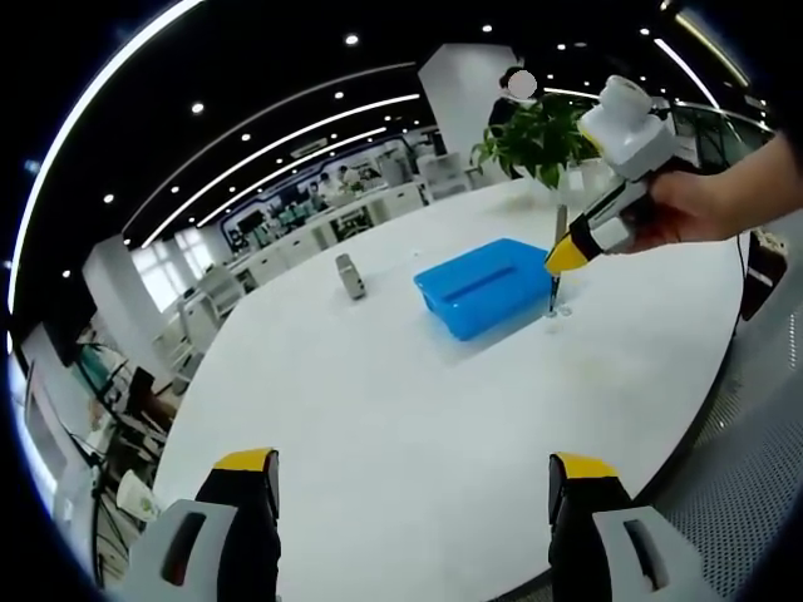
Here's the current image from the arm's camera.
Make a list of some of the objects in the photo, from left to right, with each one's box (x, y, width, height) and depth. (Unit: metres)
- gray office chair: [198, 266, 47, 60]; 2.277 m
- computer monitor: [237, 211, 28, 24]; 4.389 m
- white cabinet: [246, 246, 41, 40]; 2.373 m
- white cabinet: [279, 231, 41, 37]; 2.418 m
- computer monitor: [280, 184, 29, 23]; 4.377 m
- gray metal object: [336, 253, 30, 47]; 0.489 m
- white cabinet: [383, 183, 41, 36]; 2.532 m
- blue plastic box: [414, 238, 137, 103]; 0.383 m
- green potted plant: [472, 94, 125, 95]; 0.463 m

